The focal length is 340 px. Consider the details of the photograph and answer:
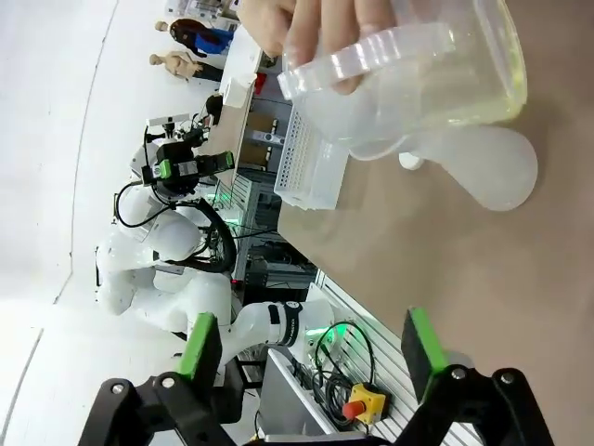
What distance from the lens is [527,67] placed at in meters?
0.332

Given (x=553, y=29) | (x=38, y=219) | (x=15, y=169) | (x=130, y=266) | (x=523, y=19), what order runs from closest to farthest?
1. (x=553, y=29)
2. (x=523, y=19)
3. (x=130, y=266)
4. (x=15, y=169)
5. (x=38, y=219)

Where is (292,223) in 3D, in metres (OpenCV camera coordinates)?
(-0.017, -0.012, 0.923)

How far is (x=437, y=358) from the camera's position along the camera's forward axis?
97 mm

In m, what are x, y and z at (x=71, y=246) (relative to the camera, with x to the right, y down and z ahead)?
(-3.294, 0.273, 4.081)

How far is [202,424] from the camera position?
0.248 ft

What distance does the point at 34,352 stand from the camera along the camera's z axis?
253.2 centimetres

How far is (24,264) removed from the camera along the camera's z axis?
3.797 m

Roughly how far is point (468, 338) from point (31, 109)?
508.3 centimetres

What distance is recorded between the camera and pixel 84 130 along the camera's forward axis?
3.718 m

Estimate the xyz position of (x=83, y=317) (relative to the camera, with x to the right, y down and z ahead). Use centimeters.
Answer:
(-262.8, 109.3, 342.6)

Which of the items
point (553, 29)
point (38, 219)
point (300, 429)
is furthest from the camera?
point (38, 219)

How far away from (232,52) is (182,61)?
86.69 inches

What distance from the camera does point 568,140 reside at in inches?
11.21

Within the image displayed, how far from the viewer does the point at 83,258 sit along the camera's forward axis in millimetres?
4209

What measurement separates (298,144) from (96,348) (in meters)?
3.402

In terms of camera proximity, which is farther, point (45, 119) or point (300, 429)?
point (45, 119)

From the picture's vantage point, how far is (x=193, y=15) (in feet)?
12.377

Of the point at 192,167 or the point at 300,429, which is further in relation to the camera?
the point at 300,429

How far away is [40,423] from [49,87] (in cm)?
395.5

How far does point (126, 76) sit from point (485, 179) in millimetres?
4645

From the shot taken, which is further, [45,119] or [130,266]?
[45,119]

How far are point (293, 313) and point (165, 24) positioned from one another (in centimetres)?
439.4
